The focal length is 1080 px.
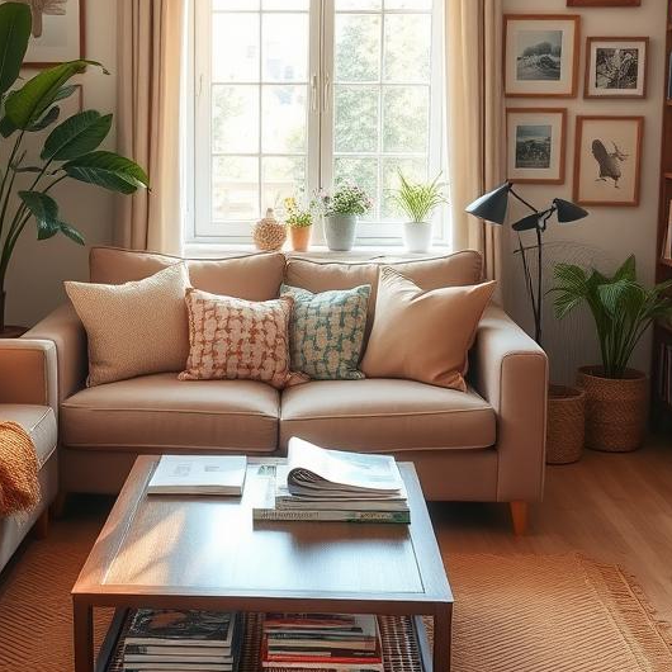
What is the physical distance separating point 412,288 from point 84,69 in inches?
60.0

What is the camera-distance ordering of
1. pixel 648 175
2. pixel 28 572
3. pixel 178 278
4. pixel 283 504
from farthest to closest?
pixel 648 175 → pixel 178 278 → pixel 28 572 → pixel 283 504

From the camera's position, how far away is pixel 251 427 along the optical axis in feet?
12.0

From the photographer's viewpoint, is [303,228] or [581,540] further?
[303,228]

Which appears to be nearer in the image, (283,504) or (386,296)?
(283,504)

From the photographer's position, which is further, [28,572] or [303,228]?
[303,228]

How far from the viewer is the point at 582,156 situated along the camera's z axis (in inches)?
189

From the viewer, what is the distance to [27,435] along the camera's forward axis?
322 cm

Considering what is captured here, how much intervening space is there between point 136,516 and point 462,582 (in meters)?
1.10

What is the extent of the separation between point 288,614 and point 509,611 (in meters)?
0.87

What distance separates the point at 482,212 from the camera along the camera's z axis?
4.11m

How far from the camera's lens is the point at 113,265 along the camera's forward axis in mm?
4270

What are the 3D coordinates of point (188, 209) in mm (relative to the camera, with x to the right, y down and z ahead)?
(-674, -575, 4881)

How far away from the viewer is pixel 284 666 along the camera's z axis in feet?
8.39

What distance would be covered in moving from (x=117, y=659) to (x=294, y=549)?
1.72 feet

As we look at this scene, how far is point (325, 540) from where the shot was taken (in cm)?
270

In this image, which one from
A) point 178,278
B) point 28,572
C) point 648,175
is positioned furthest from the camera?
point 648,175

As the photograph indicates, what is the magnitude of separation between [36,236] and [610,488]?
256 centimetres

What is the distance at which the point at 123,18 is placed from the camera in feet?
14.7

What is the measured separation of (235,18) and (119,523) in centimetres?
277

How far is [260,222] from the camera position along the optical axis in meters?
4.64

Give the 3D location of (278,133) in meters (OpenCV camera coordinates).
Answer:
(-0.26, -0.92, 4.85)

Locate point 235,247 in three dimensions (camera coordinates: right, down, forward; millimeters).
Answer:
(-457, -399, 4873)
